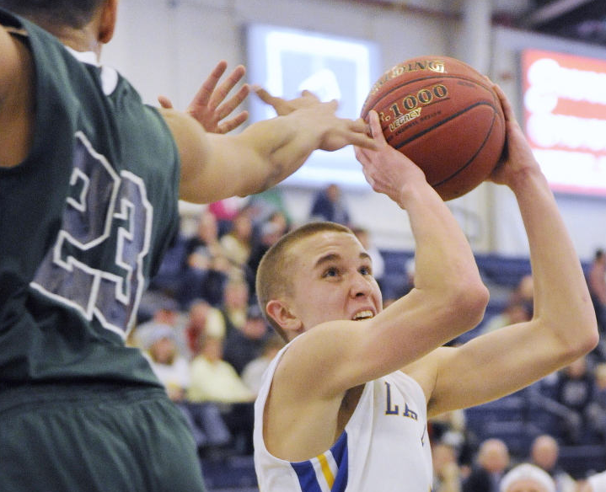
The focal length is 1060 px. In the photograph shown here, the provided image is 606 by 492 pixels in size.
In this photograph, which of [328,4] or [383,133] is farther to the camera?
[328,4]

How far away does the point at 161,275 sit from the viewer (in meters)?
11.9

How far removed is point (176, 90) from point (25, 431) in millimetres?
13418

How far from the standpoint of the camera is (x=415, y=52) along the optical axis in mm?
16806

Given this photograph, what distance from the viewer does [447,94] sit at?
2.88 metres

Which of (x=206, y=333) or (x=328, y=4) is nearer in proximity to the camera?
(x=206, y=333)

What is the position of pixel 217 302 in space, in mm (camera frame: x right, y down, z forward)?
(-883, 591, 11033)

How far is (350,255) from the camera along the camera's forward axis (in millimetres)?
2892

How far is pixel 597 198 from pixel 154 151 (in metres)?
17.1

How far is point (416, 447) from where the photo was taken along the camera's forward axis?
2.65 metres

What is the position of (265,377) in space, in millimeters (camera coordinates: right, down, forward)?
(-96, 341, 2738)

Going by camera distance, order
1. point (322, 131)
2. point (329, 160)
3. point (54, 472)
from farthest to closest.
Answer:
point (329, 160)
point (322, 131)
point (54, 472)

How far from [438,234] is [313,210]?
10879 mm

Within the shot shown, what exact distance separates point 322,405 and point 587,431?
1034cm

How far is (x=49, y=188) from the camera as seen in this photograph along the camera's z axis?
1716 millimetres

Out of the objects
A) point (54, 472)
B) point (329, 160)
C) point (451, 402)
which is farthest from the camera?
point (329, 160)

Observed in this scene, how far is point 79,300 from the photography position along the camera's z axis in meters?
1.77

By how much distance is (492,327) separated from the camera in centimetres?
1290

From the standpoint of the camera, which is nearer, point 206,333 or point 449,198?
point 449,198

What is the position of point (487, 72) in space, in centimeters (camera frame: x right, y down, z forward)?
(301, -283, 1718)

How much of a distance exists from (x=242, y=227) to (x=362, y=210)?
469cm

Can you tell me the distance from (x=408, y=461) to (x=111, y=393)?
3.39 feet

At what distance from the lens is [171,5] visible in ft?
49.0
